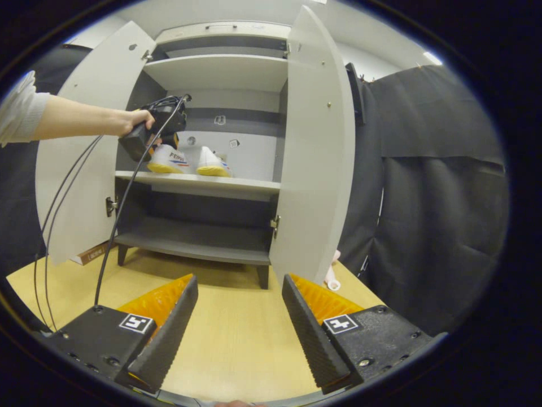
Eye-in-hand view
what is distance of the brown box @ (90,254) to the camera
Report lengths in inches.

13.3 in

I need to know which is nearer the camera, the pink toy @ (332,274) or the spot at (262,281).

The spot at (262,281)

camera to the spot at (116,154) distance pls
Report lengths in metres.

0.344 m

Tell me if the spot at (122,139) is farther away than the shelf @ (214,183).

No

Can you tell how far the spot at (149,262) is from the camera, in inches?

18.4 in

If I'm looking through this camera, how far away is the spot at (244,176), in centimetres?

67.8 cm

